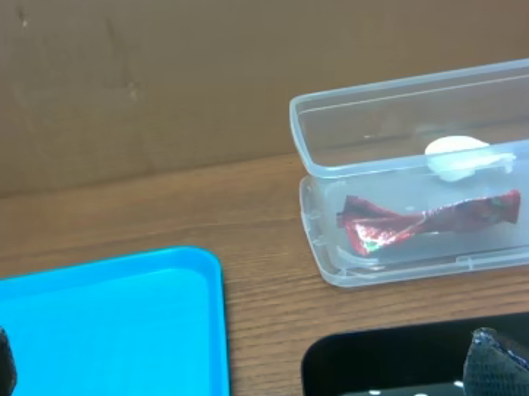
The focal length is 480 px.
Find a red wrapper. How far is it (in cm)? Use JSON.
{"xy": [379, 227], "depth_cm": 36.1}
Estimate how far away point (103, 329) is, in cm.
38.2
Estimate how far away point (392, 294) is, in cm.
36.4
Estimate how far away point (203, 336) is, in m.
0.354
